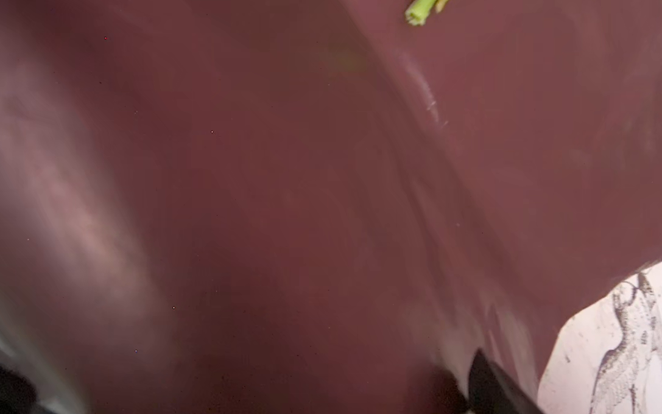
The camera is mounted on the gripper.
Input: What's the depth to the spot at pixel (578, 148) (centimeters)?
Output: Looks like 20.7 centimeters.
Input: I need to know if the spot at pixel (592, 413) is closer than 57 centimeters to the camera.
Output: Yes
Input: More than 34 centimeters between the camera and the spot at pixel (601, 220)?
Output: No
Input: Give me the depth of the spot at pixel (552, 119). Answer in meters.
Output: Looks like 0.194 meters.
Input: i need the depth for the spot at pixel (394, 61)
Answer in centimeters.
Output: I'd estimate 14.5 centimeters.
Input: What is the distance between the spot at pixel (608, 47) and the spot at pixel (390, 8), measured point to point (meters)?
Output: Approximately 0.142 meters.
